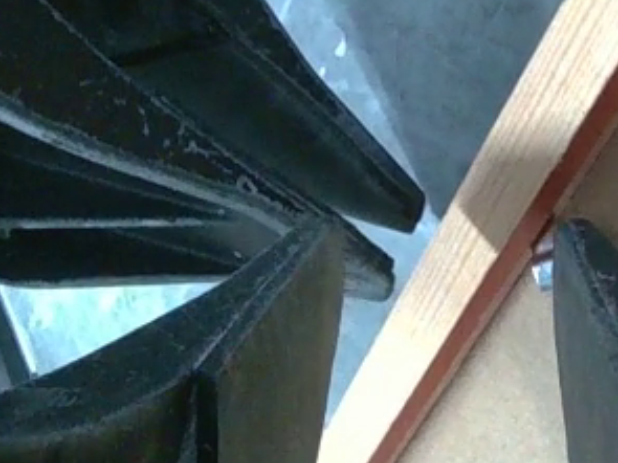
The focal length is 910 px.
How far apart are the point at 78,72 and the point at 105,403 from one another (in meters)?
0.074

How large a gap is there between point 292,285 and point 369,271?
87mm

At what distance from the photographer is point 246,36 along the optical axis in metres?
0.161

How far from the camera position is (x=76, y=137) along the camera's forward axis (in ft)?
0.466

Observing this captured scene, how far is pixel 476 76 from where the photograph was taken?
0.581 ft

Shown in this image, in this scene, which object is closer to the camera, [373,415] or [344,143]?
[344,143]

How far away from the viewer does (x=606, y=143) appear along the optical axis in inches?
5.45

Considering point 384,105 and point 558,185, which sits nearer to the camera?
point 558,185

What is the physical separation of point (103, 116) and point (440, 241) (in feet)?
0.202

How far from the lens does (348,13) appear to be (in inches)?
8.33

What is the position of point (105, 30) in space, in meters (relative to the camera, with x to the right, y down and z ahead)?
(-0.035, -0.036, 0.166)

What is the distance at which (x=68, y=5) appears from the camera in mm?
161

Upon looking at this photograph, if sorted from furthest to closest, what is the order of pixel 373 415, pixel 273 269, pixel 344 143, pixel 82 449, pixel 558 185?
pixel 373 415
pixel 344 143
pixel 558 185
pixel 273 269
pixel 82 449

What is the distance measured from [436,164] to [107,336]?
0.247m

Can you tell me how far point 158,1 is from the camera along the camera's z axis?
0.518ft

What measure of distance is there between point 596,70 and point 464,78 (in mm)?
55

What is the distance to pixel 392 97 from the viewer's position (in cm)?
20.2

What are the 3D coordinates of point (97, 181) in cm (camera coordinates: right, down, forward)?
(-3.7, -1.0, 17.5)

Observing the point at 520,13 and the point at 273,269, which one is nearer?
the point at 273,269

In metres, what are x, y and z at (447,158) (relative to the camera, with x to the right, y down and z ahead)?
(0.029, -0.016, 0.190)

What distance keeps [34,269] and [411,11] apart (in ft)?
0.298

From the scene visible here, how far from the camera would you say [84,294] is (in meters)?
0.425

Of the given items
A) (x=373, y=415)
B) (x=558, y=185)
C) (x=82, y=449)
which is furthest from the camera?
(x=373, y=415)
